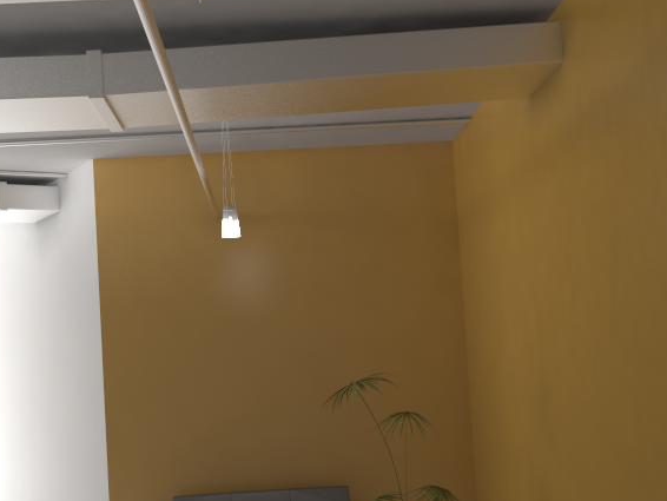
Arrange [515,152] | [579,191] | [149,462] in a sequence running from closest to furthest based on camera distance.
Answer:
[579,191] < [515,152] < [149,462]

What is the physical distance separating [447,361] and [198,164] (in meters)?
4.29

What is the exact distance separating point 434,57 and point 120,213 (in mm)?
5225

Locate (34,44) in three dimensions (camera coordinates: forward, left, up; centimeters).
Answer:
(765, 218, 150)

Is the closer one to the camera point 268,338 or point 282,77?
point 282,77

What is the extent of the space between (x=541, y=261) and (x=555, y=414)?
3.98 feet

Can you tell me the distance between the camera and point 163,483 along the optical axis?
37.0ft

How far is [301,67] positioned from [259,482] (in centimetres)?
552

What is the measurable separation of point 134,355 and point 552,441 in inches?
199

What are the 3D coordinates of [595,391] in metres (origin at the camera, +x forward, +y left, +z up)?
(7.09, -1.78, -0.96)

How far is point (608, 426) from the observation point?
6.85m

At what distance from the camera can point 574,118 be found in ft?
24.0

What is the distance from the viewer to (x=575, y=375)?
297 inches

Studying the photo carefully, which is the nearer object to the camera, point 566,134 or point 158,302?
point 566,134

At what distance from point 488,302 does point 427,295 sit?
139cm

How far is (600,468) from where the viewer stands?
278 inches

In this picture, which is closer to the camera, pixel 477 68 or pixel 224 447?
pixel 477 68

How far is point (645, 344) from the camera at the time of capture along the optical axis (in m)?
6.13

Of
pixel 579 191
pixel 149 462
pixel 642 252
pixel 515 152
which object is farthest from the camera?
pixel 149 462

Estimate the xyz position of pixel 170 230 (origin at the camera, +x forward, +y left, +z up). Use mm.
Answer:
(11615, 1816, 220)

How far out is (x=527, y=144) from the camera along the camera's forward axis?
8627 mm

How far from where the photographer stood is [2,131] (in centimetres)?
818

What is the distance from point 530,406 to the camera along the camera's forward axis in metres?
8.88
